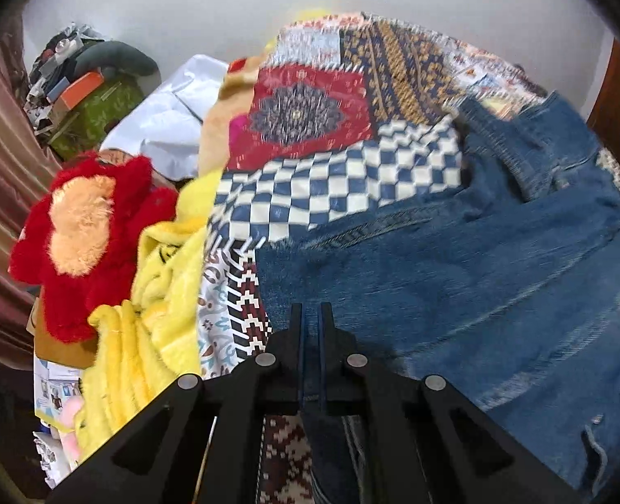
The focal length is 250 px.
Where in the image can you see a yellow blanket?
[161,279]

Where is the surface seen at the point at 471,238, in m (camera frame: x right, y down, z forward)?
(0.116, -0.009, 0.155)

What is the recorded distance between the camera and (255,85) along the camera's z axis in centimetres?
29.8

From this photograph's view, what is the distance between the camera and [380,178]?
0.19 meters

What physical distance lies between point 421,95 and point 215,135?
0.28 meters

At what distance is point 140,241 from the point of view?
0.877ft

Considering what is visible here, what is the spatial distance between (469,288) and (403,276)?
0.151ft

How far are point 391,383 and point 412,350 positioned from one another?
7.6cm

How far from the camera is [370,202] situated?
0.618 feet

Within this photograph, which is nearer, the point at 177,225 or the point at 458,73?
the point at 177,225

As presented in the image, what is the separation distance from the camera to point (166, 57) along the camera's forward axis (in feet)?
2.82

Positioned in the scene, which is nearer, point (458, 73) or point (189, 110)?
point (458, 73)

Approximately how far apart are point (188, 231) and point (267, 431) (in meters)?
0.18

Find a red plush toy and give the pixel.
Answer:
(83,238)

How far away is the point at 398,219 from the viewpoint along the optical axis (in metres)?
0.18

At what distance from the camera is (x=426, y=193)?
7.33 inches

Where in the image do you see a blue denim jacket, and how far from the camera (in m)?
[455,279], 0.145 m

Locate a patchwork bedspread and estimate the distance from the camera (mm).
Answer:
(312, 107), 286 mm

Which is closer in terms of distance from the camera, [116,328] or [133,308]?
[116,328]

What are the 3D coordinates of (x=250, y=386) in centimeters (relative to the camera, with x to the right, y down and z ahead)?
(-1.7, 3.9, 6.4)

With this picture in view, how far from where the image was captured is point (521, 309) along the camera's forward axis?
4.67 inches
